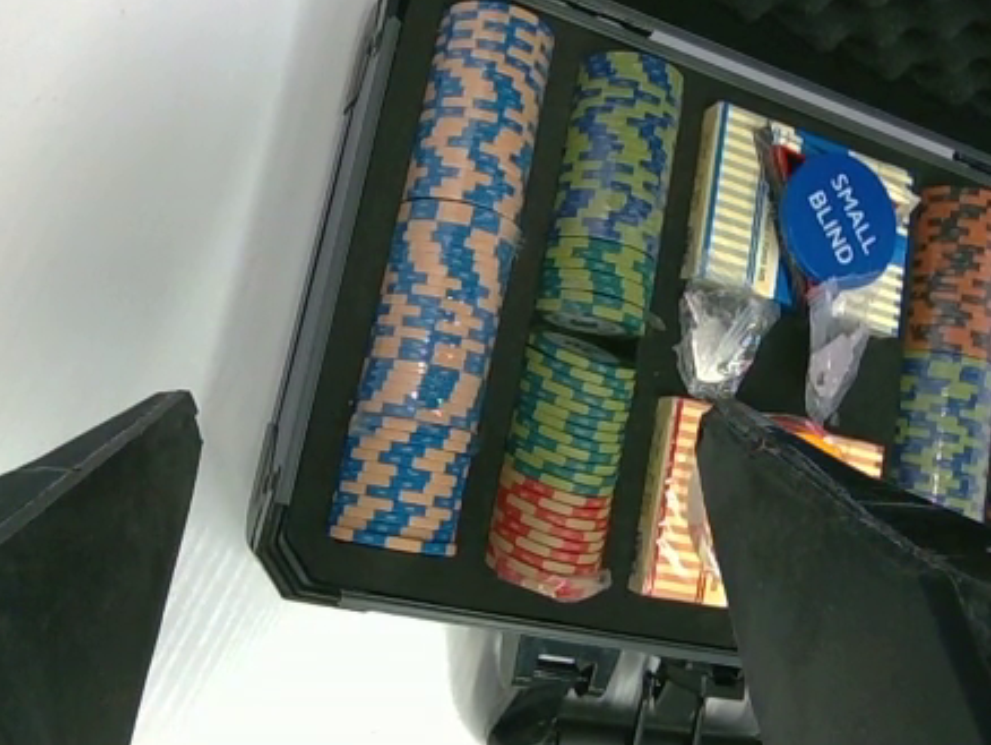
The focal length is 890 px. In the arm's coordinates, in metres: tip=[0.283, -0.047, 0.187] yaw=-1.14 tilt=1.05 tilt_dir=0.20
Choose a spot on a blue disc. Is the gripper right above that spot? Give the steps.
Blue disc: at (836, 216)
Going straight down, the gripper lands at: (299, 428)
Error right in the picture: about 0.181 m
Error up in the picture: about 0.072 m
Picture right, in the arm's axes = (cos(yaw), sin(yaw)) = (cos(-1.14), sin(-1.14)) = (0.418, -0.909)
Picture up, in the arm's axes = (-sin(yaw), cos(yaw)) = (0.909, 0.418)
Move = error right * picture right + error up * picture up = 0.181 * (0.418, -0.909) + 0.072 * (0.909, 0.418) = (0.141, -0.134) m
Target = tip + move = (0.283, -0.047) + (0.141, -0.134) = (0.424, -0.181) m
Length of the move = sqrt(0.141^2 + (-0.134)^2) = 0.195 m
Lined up (within 0.02 m)? 0.195 >= 0.02, so no
